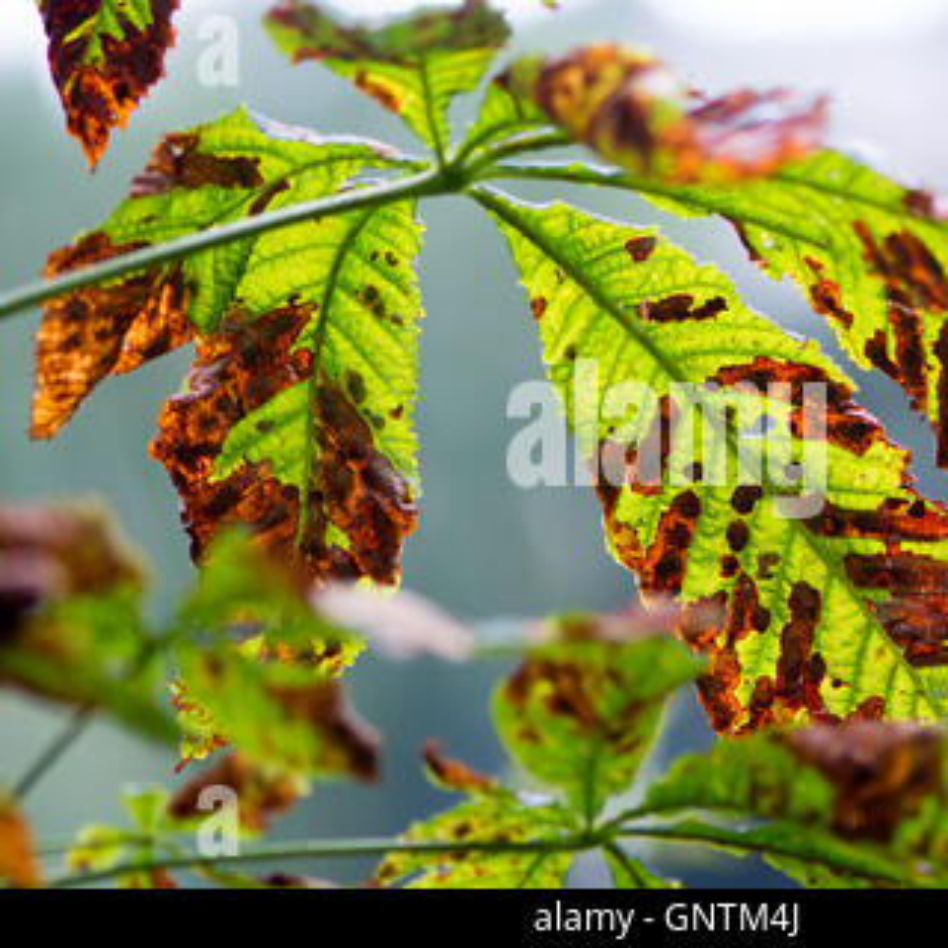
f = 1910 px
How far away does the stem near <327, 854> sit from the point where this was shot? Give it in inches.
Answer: Estimated at 14.8 inches.
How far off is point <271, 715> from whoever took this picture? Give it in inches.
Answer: Around 13.7 inches.
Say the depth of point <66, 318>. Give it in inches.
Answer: Roughly 21.4 inches from the viewpoint.
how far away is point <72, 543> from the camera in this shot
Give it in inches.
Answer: Depth: 12.5 inches.
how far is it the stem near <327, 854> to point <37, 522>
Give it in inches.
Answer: Best guess: 3.8 inches.
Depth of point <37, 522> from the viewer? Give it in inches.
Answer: It's about 12.4 inches away.
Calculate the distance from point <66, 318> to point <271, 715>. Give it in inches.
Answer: Looks like 9.3 inches.
